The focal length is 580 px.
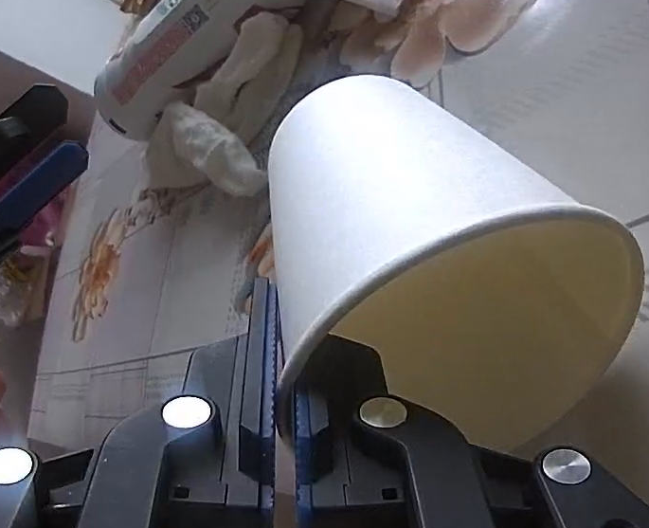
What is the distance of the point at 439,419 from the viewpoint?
0.09 m

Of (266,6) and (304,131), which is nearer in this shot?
(304,131)

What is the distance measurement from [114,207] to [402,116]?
0.38m

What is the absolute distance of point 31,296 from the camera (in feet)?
3.88

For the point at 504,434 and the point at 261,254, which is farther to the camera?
the point at 261,254

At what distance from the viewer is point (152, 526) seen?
0.07 meters

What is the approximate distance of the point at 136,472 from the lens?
0.236 feet

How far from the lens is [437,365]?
5.36 inches

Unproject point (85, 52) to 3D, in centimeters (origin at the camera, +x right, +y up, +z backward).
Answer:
(-54.4, 46.6, -117.7)

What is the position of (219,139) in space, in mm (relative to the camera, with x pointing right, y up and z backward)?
(-50, 58, -266)

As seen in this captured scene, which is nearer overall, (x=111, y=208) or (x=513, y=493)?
(x=513, y=493)

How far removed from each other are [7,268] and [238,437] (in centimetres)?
129.3

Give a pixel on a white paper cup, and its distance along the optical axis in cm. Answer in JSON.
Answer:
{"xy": [428, 216], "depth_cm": 8.7}

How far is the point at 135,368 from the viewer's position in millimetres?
322

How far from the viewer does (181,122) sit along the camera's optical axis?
291 mm

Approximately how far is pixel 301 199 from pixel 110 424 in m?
0.27

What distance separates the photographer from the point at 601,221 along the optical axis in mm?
89

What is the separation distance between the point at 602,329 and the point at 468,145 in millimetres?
50
